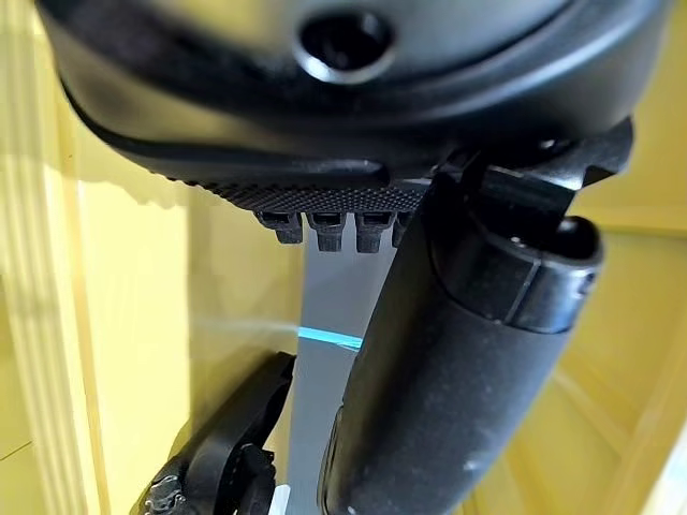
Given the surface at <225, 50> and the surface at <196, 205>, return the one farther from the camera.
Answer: surface at <196, 205>
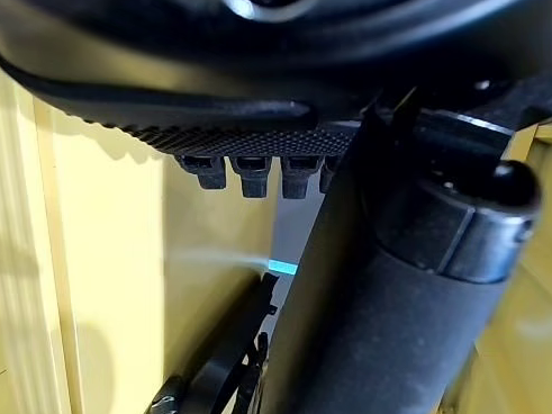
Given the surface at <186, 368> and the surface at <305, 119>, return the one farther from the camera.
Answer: surface at <186, 368>
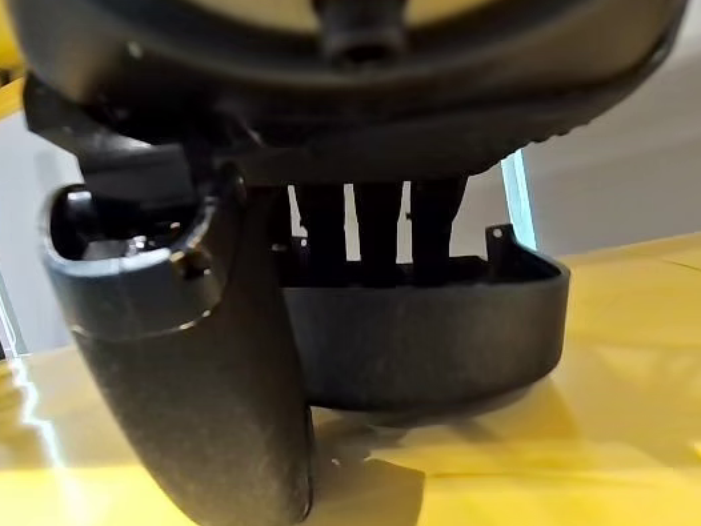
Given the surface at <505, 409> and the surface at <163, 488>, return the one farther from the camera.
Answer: surface at <505, 409>
